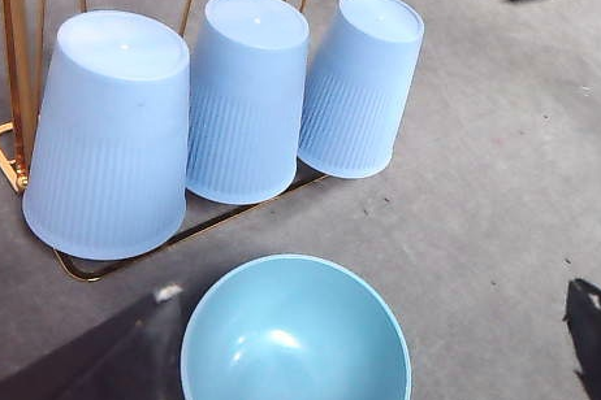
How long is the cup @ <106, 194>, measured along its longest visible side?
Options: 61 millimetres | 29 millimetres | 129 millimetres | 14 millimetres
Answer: 129 millimetres
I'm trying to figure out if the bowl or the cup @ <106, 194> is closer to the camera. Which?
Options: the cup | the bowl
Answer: the cup
